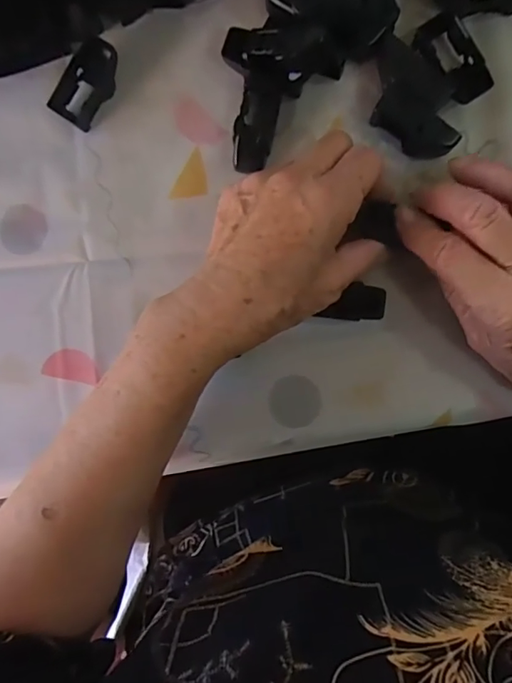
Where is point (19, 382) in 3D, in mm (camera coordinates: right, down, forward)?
(-154, 27, 322)

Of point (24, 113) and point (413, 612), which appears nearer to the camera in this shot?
point (413, 612)

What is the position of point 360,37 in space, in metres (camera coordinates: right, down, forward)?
(0.060, -0.174, 0.283)

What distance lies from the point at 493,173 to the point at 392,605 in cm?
22.9

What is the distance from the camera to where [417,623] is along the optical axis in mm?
244

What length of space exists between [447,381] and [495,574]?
113mm

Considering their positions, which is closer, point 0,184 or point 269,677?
point 269,677

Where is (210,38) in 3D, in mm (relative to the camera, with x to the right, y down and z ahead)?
(-28, -183, 299)

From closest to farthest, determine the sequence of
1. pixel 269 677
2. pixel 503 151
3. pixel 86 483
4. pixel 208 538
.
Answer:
1. pixel 269 677
2. pixel 86 483
3. pixel 503 151
4. pixel 208 538

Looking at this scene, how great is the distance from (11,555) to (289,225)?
8.23 inches

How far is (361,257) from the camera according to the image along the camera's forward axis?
276 millimetres

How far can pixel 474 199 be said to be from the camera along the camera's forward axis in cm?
24.5

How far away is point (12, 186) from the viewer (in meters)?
0.32

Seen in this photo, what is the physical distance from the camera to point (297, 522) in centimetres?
33.1

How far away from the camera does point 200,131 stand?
1.000 feet

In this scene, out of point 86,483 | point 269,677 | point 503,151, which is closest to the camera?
point 269,677

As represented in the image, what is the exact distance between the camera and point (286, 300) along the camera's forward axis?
0.797 feet

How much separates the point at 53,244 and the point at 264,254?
15.3 centimetres

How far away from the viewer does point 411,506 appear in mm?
343

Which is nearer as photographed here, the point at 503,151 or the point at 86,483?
the point at 86,483

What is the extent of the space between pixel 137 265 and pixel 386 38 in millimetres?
196

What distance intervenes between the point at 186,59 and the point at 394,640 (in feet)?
1.10

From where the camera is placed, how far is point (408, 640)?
0.23 m
